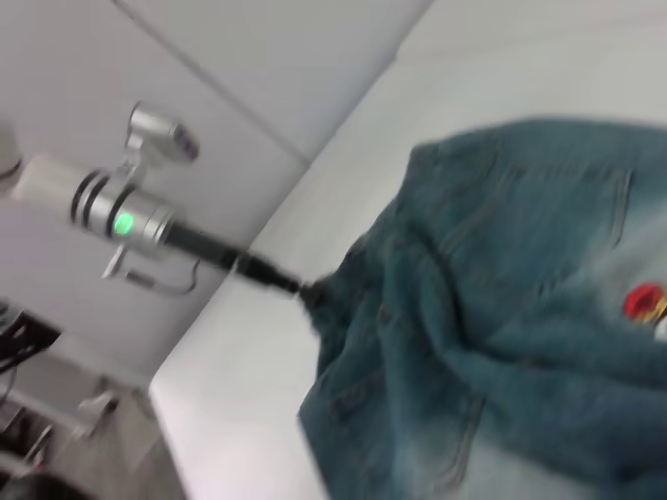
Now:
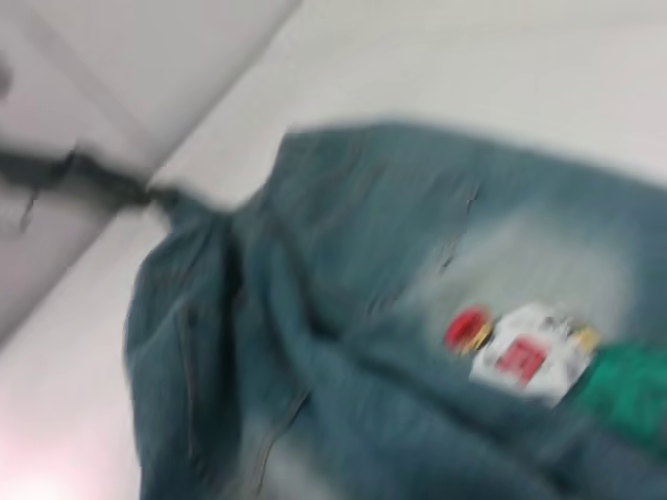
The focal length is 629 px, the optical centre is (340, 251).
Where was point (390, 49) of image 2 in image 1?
out of view
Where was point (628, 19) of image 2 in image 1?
out of view
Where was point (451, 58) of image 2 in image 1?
out of view
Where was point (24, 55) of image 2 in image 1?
[202, 40]
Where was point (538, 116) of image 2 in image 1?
out of view
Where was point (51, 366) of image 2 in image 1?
[247, 319]
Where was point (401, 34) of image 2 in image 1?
out of view
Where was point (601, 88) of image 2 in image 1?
out of view
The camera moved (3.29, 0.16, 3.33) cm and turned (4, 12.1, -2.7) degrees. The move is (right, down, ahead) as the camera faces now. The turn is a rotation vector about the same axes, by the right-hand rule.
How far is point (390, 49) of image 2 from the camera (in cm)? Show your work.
Match in image 1: out of view, so can't triangulate
Depth ≈ 65.3 cm
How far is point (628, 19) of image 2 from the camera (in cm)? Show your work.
Match in image 1: out of view, so can't triangulate
Depth ≈ 43.9 cm
